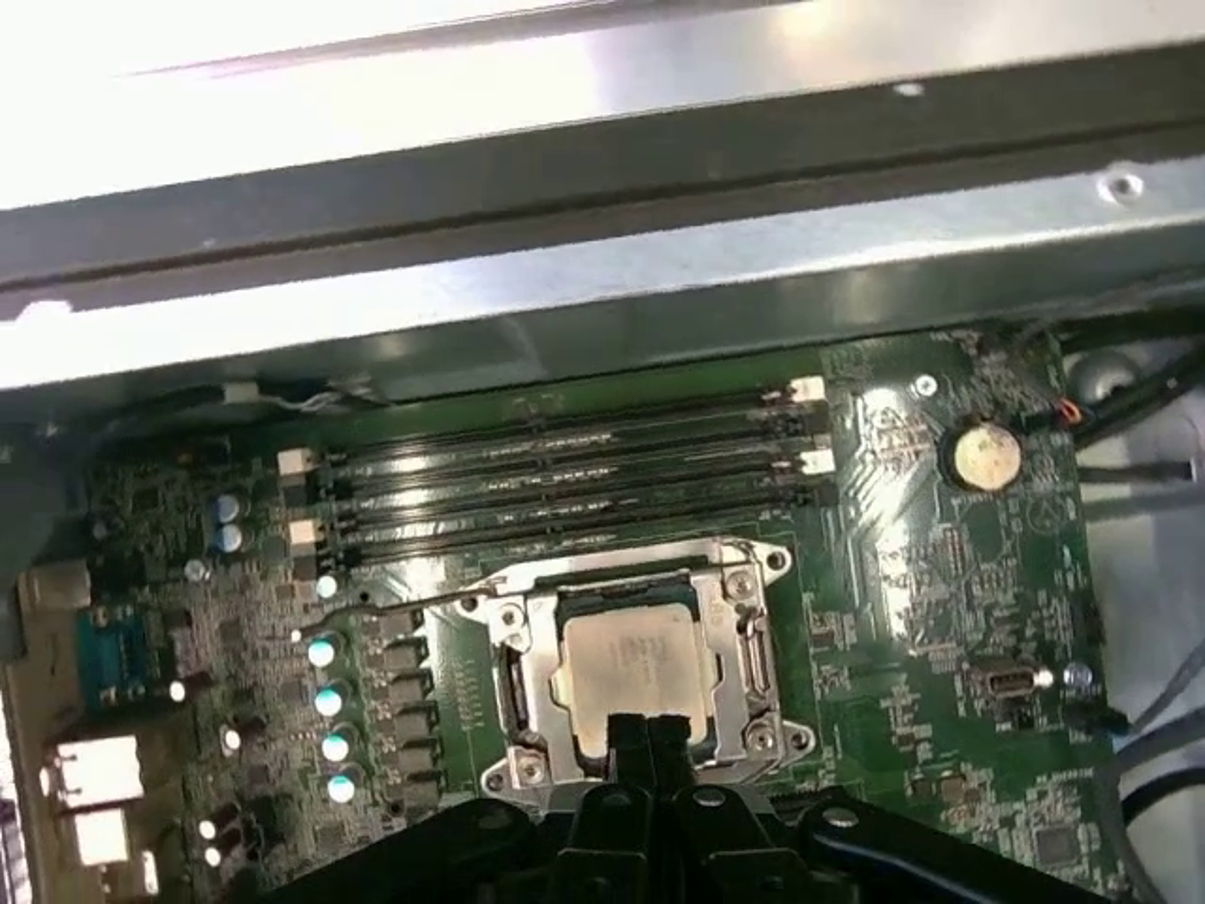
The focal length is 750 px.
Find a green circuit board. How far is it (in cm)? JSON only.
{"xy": [923, 579], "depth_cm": 22.8}
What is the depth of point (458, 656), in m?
0.228
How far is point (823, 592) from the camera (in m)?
0.228
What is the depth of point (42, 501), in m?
0.177
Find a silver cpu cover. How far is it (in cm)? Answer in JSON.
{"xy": [663, 639], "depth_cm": 22.0}
